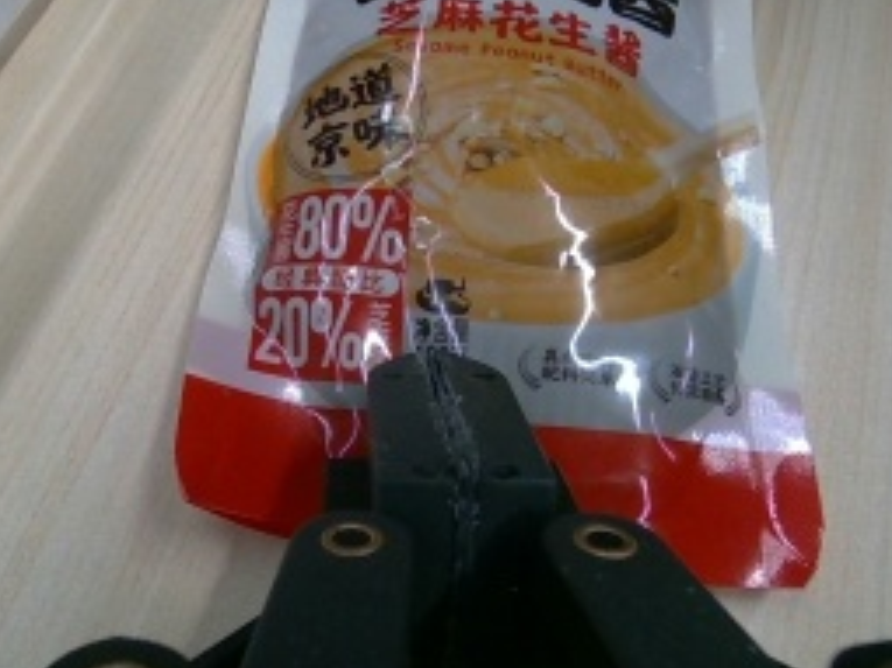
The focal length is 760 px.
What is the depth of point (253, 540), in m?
0.11
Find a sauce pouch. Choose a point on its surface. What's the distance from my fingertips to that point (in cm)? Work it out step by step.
Where the fingertips would meet: pixel (428, 421), depth ≈ 11.4 cm
Sauce pouch: pixel (515, 215), depth ≈ 11.4 cm
Forward = object depth - fingertip depth = 11.4 - 11.4 = 0.0 cm
Right of the fingertips ≈ 1.3 cm
Down from the fingertips ≈ -3.1 cm
Total distance = √(forward² + right² + down²) = √(0.0² + 1.3² + (-3.1)²) = 3.4 cm
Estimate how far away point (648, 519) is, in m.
0.10
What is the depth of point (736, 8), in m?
0.15
